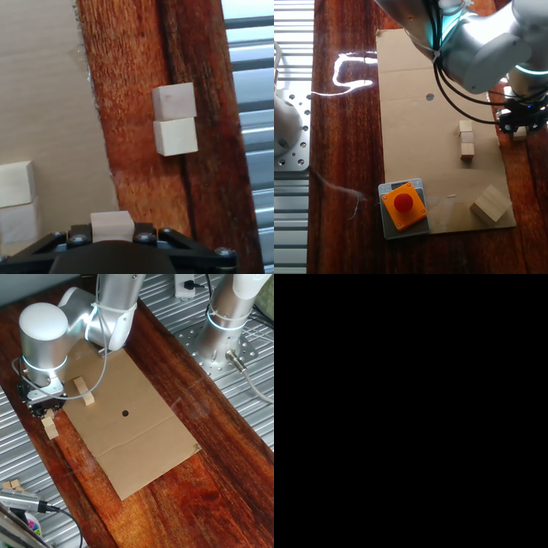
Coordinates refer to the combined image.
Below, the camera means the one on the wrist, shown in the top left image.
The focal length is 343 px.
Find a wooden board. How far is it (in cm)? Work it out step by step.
Pixel: (131, 114)
Endpoints: (106, 147), (239, 125)
Size in pixels = sqrt((239 - 106)**2 + (147 - 125)**2) = 135 px
Physical size ~ 13.1 cm
Depth = focal length * physical size / size in pixels = 343 * 13.1 / 135 = 33.3 cm
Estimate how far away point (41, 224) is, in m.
0.306
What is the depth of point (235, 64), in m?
0.329
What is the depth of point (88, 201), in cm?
31.4
